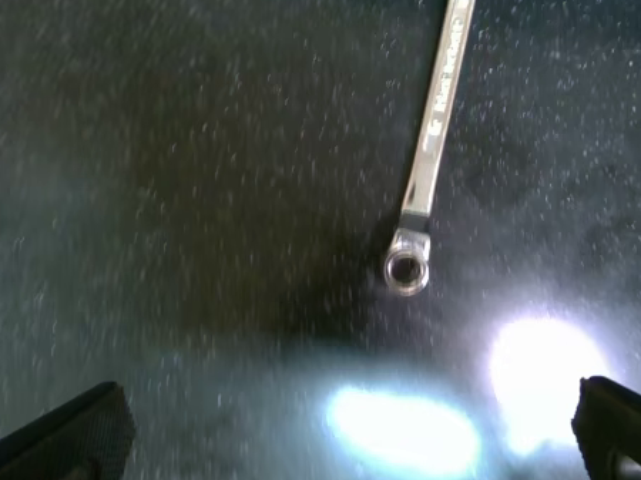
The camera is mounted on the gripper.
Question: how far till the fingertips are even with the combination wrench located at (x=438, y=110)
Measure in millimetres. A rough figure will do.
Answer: Approx. 135 mm

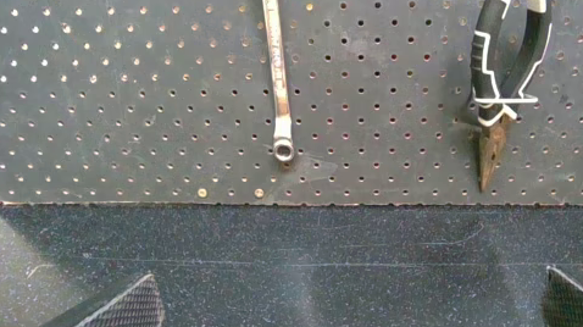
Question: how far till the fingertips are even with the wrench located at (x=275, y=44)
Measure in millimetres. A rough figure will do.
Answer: Approx. 236 mm

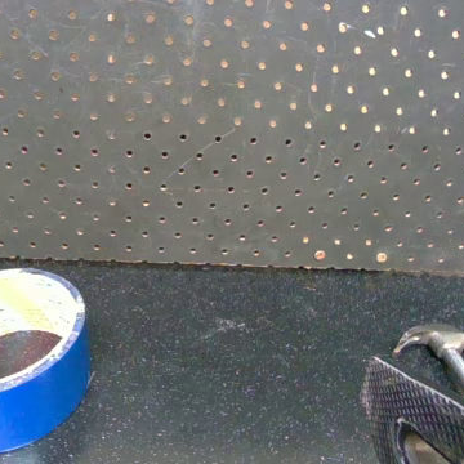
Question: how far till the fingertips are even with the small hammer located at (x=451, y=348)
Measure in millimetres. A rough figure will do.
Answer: Approx. 130 mm

